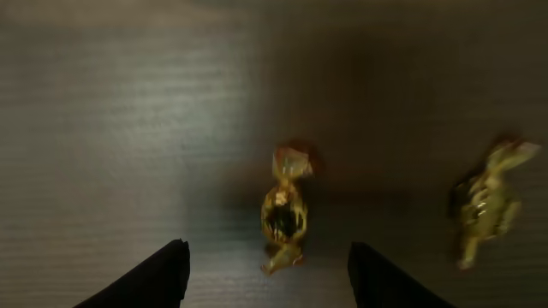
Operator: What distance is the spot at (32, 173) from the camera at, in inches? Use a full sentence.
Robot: The range from the camera to the spot at (32, 173) is 4.7 inches.
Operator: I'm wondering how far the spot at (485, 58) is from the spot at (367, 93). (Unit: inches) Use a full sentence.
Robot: A straight line from the spot at (367, 93) to the spot at (485, 58) would be 1.9 inches long.
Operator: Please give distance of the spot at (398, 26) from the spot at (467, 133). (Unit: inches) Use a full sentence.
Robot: Going straight from the spot at (398, 26) to the spot at (467, 133) covers 2.0 inches.
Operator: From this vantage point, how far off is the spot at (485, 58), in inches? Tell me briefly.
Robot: The spot at (485, 58) sits 4.2 inches from the camera.
